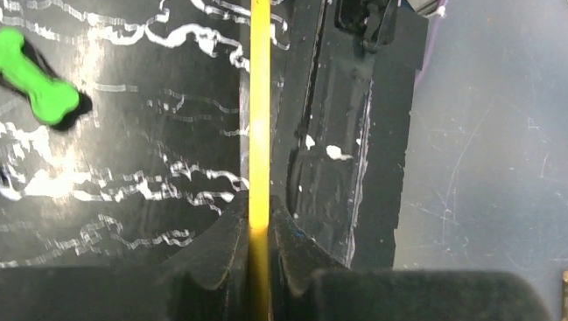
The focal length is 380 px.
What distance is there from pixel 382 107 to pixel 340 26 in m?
0.096

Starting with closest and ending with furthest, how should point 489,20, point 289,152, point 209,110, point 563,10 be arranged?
point 209,110
point 289,152
point 489,20
point 563,10

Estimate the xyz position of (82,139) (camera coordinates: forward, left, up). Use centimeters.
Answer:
(29.6, 16.3, 1.7)

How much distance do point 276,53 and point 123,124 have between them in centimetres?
15.7

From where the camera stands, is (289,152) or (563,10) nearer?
(289,152)

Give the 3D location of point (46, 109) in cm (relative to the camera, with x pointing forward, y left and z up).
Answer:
(26.9, 17.6, 3.8)

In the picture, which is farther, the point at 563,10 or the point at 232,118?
the point at 563,10

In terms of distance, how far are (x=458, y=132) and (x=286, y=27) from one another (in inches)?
9.24

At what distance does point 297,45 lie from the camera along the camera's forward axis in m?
0.378

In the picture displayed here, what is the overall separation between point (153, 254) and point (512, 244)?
418 mm

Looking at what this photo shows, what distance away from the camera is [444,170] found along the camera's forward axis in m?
0.436

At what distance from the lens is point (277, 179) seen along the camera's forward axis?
1.202 ft

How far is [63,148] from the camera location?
0.952ft

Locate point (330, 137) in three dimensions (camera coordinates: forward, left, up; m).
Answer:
(0.387, -0.047, 0.023)

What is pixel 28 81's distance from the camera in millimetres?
264

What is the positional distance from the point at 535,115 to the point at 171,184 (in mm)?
464

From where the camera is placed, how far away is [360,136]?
0.399 meters

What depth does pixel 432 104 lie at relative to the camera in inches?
17.17

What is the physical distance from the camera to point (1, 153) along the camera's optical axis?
27.3 centimetres

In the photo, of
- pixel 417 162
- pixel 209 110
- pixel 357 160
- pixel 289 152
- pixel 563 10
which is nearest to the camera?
pixel 209 110

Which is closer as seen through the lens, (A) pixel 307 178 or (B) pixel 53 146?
(B) pixel 53 146

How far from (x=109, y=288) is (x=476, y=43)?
0.527 meters

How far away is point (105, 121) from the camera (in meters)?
0.303
